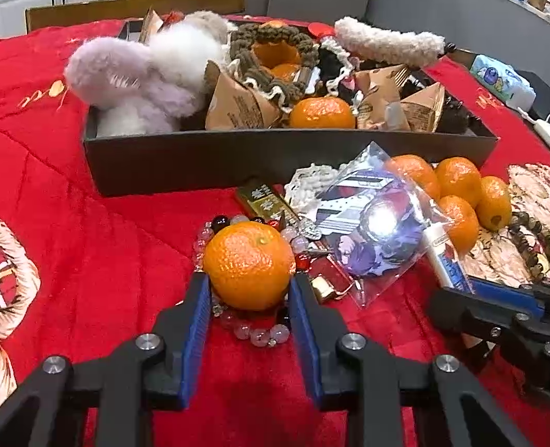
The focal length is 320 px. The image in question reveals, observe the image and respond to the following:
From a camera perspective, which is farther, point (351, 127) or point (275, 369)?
point (351, 127)

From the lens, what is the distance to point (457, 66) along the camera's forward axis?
0.483 m

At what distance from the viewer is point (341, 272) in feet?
0.494

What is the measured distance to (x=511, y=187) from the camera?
0.253m

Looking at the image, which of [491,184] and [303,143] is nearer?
[303,143]

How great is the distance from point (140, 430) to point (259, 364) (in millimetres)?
74

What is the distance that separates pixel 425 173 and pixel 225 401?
0.147 meters

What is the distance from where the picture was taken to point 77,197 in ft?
0.497

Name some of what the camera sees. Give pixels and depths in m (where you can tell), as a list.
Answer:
- long dark rectangular tray (248, 160): 0.167 m
- round orange mandarin (249, 265): 0.115 m
- pale fluffy plush toy (139, 82): 0.154 m
- knitted brown ring (273, 61)
- gold-and-black wrapped bar (266, 201): 0.168 m

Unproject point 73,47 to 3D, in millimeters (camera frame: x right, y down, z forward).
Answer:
(-238, -208, 280)

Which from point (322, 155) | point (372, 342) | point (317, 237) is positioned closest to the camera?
point (372, 342)

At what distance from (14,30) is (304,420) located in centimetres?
184.6

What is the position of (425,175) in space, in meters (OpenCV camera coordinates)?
(0.082, -0.025, 0.158)

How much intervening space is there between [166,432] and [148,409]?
0.148ft

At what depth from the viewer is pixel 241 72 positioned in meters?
0.184

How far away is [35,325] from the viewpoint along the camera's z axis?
10.3 cm

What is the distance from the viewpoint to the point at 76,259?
0.129 m

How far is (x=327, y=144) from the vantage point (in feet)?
0.571
